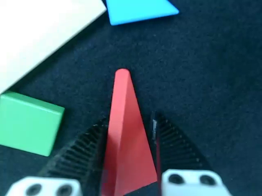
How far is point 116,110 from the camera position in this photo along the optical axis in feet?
0.369

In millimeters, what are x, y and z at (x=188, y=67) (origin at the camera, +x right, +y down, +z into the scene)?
(33, -19, 115)

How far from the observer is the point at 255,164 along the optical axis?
15.6 cm

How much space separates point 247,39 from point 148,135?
8.8 centimetres

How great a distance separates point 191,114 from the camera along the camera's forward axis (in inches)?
5.14

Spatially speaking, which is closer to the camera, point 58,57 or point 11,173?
point 58,57

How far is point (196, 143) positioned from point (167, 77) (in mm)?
61

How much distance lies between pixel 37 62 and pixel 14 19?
0.024m

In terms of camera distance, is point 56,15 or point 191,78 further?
point 191,78

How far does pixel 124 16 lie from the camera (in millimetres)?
95

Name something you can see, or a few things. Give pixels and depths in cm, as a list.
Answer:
- red triangle [122, 98]: 11.2 cm

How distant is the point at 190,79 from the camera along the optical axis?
119mm

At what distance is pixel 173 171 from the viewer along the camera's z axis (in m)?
0.081

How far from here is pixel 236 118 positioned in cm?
13.5

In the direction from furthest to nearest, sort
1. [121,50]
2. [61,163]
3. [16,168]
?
[16,168] > [121,50] > [61,163]

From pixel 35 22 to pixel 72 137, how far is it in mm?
78

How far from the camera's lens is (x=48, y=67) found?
11.1 cm

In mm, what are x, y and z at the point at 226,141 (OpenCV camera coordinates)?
(71, 34, 143)
